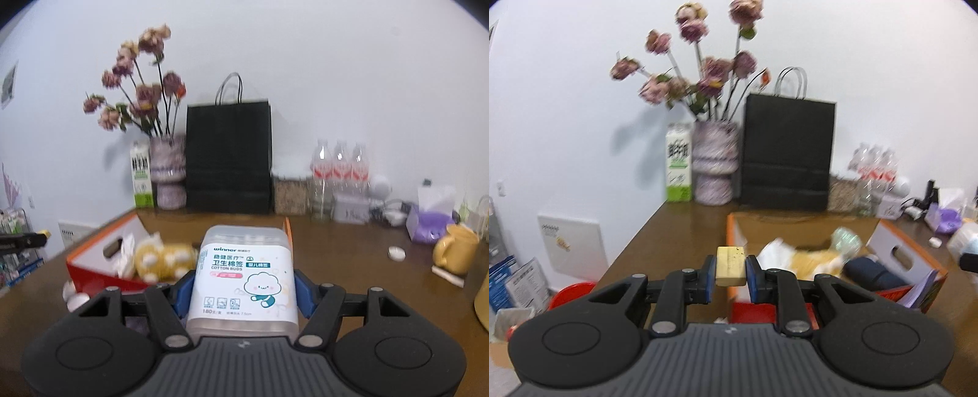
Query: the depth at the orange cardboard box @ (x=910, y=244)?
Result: 315 millimetres.
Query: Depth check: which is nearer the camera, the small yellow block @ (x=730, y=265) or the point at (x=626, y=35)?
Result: The small yellow block @ (x=730, y=265).
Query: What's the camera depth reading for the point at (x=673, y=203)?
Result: 665 millimetres.
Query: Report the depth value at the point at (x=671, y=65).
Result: 636 millimetres.
